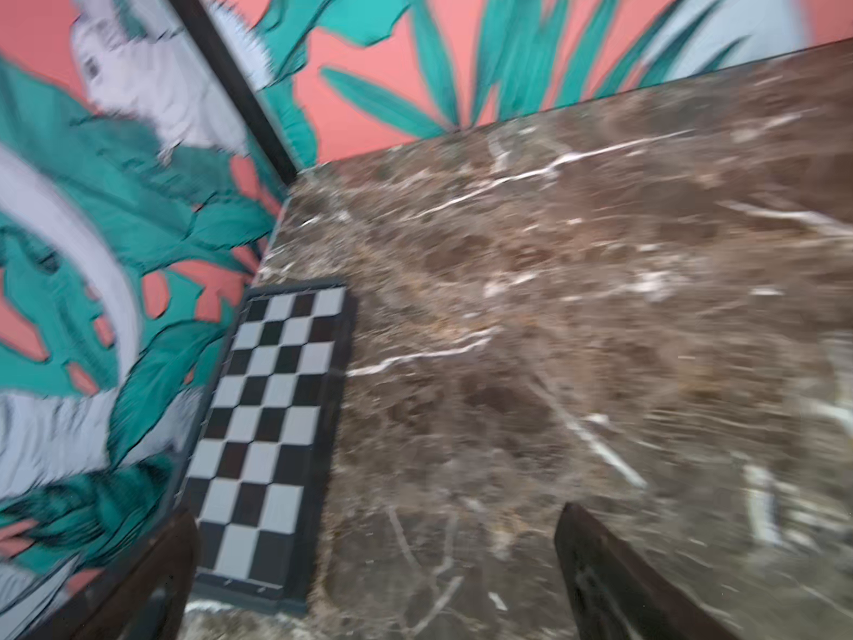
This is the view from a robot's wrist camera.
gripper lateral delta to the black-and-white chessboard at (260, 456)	left 8.7 cm
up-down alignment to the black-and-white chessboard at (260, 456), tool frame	down 12.9 cm
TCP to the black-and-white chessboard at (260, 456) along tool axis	14.4 cm
